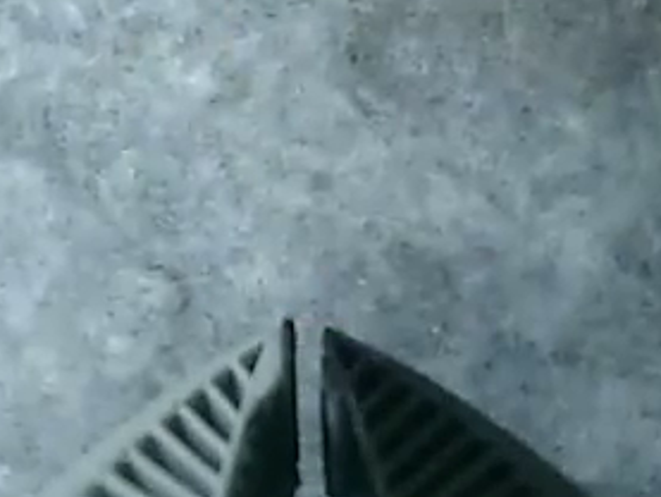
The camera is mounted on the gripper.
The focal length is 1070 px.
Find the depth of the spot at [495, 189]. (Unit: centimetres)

16.1 centimetres

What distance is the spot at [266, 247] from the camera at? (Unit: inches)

6.5 inches

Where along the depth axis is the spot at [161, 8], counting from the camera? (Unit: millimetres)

173 millimetres

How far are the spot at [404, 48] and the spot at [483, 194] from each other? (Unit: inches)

1.0 inches

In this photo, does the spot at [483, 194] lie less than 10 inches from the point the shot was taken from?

yes

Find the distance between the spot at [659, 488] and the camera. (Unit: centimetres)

15.0 centimetres

